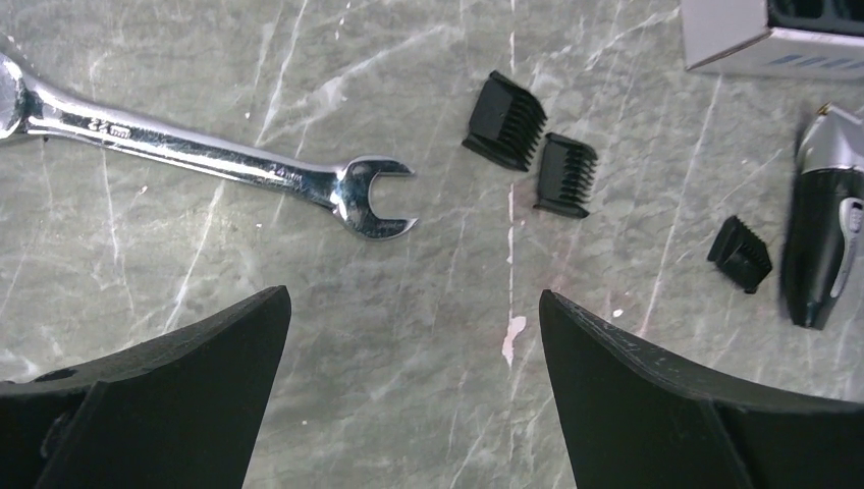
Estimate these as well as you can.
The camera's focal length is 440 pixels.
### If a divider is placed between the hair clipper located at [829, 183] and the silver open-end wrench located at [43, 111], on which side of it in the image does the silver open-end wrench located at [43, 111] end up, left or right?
left

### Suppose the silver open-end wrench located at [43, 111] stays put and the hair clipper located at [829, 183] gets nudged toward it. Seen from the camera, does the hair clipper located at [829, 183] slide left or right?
left

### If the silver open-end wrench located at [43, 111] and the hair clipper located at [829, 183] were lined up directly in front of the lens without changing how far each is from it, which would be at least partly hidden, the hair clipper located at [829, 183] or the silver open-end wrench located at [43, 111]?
the hair clipper

